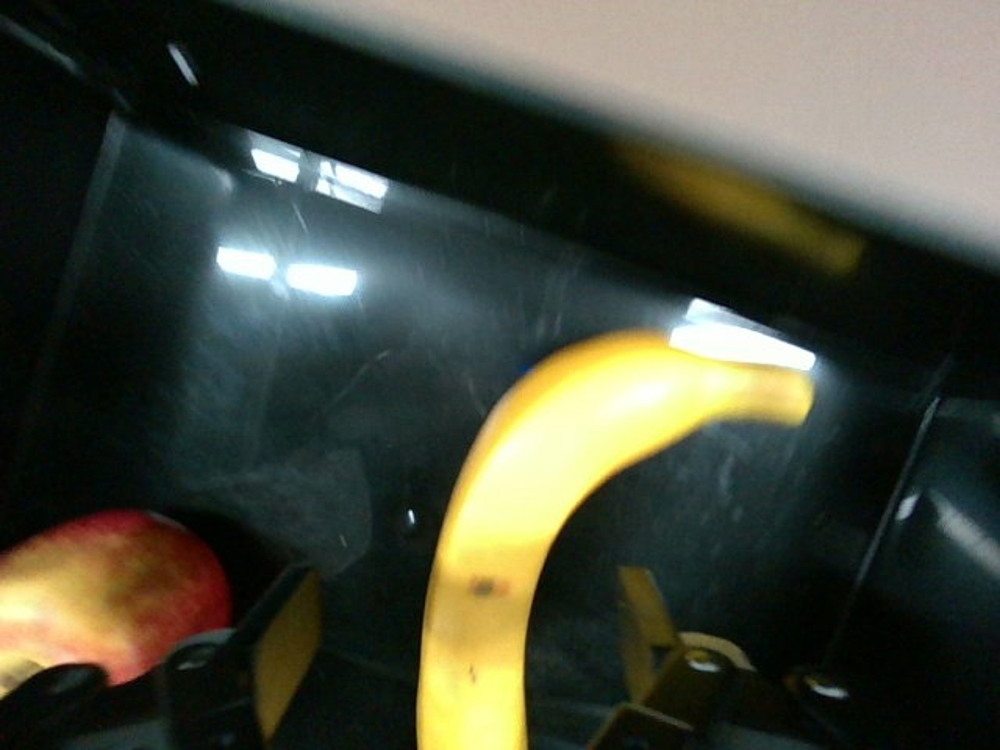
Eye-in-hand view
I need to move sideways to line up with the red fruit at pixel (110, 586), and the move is 0.10 m to the left.
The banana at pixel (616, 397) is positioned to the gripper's right.
